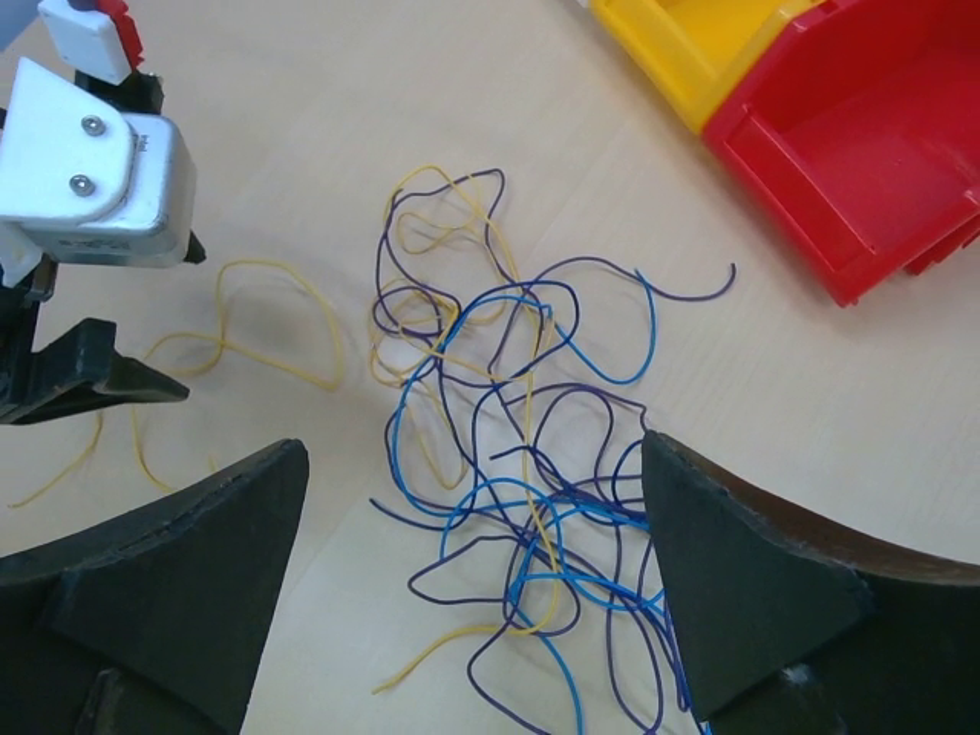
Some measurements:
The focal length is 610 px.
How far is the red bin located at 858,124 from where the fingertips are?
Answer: Around 32.3cm, I'd say.
